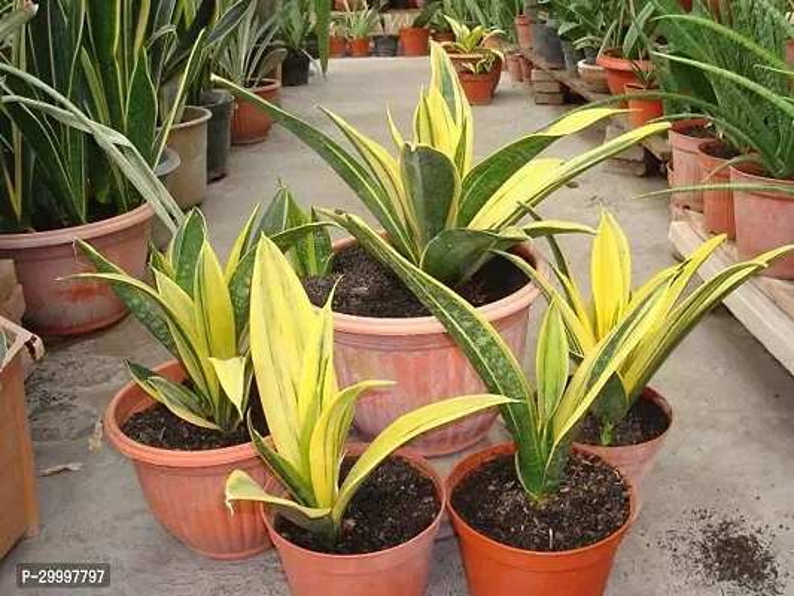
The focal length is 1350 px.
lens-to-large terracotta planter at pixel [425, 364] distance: 6.1 ft
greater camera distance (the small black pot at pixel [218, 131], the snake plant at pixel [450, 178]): the small black pot
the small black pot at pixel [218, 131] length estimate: 0.8 ft
